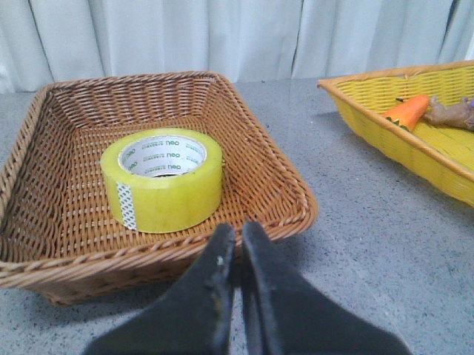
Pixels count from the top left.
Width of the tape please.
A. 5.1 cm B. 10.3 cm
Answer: B
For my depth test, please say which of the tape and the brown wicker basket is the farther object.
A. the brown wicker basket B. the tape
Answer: A
